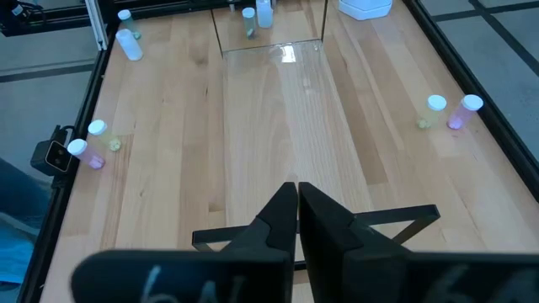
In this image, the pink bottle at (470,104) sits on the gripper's right.
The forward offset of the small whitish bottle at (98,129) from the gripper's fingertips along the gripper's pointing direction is 33.1 centimeters.
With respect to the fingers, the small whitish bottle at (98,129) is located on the left.
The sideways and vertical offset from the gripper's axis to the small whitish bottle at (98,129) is 29.3 centimeters to the left and 7.0 centimeters down.
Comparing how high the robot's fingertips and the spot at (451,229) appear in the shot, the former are higher.
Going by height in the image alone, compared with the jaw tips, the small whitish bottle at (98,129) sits higher.
